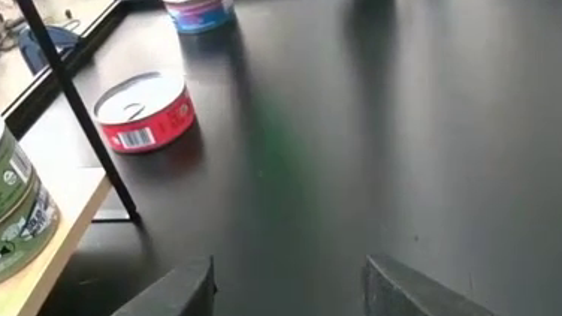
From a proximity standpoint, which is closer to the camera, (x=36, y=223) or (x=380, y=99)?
(x=36, y=223)

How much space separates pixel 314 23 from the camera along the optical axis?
21.51 inches

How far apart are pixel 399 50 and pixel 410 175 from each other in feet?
0.576

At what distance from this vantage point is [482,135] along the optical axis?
0.342 meters

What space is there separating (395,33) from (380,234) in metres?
0.264

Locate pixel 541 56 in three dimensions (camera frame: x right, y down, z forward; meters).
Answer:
(0.207, -0.080, 0.403)

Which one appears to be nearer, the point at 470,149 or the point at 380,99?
the point at 470,149

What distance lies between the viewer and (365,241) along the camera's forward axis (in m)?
0.288

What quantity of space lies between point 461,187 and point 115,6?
1.969 feet

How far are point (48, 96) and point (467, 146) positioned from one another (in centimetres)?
45.3

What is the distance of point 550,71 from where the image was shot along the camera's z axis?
384 mm

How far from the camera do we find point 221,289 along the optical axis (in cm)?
28.0

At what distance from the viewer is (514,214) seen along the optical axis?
281mm

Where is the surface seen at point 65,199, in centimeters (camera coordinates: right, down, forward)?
(-14.1, 2.7, 30.6)

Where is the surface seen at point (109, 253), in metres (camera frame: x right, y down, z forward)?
(-0.118, 0.066, 0.324)

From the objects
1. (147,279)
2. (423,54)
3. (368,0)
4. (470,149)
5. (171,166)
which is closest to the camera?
(147,279)

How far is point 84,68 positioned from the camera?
59.9 cm

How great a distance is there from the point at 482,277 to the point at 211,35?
17.25 inches

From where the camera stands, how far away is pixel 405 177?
0.325 meters

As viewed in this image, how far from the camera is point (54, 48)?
27.4cm

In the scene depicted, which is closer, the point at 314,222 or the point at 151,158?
the point at 314,222

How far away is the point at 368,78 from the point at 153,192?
20.9cm

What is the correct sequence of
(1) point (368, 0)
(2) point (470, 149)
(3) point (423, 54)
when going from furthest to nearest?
(1) point (368, 0) > (3) point (423, 54) > (2) point (470, 149)
